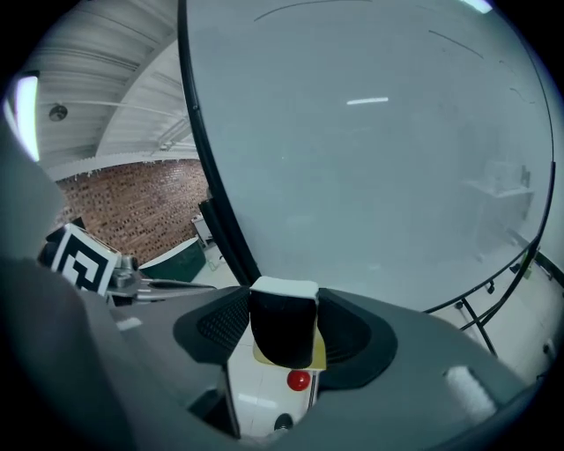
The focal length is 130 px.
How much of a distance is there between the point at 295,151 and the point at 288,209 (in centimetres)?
5.9

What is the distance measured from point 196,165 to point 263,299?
4.467m

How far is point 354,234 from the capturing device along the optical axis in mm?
138

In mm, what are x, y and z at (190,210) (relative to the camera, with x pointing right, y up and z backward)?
(-2409, 329, -3062)

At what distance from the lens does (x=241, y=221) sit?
6.38 inches

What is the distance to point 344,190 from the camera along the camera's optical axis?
0.121 metres

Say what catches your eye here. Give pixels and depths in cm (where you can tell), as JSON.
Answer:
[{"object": "pale yellow whiteboard box", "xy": [315, 357]}, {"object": "eraser", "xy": [284, 321], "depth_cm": 8.1}, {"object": "red knob", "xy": [299, 380]}]

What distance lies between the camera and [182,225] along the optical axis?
278.7 centimetres

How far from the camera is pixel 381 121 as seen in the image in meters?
0.083

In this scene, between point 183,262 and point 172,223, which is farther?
point 172,223

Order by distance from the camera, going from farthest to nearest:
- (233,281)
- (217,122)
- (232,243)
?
(233,281)
(232,243)
(217,122)

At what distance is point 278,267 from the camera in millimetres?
182

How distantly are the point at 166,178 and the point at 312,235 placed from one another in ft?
12.381

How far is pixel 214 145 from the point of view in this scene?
12.6cm

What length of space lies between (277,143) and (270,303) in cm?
13.4

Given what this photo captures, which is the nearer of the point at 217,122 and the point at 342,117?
the point at 342,117

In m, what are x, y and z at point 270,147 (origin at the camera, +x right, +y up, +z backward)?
(-0.013, 0.073, -0.117)

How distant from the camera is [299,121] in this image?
10.1cm
